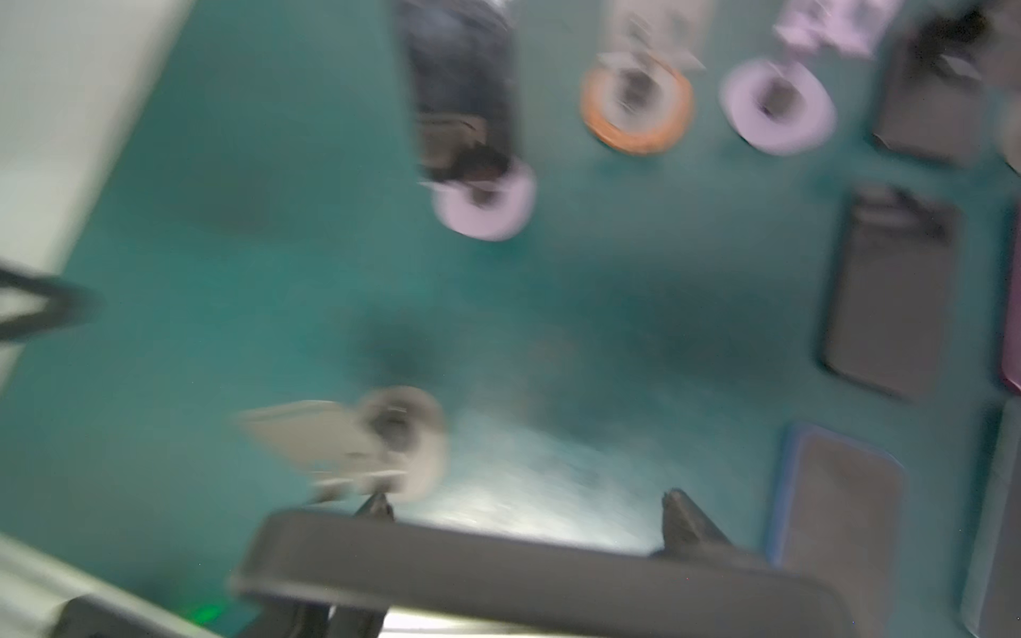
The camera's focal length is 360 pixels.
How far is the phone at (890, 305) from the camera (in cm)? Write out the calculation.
Real size ~ 14.9 cm
Opposite edges: (875, 387), (911, 195)
Size in the image = sqrt((911 - 875)**2 + (387 - 195)**2) = 195 px
Depth = focal length * real size / size in the image = 360 * 14.9 / 195 = 27.5 cm
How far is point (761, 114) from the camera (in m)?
0.313
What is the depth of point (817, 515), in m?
0.246
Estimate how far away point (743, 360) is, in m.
0.273
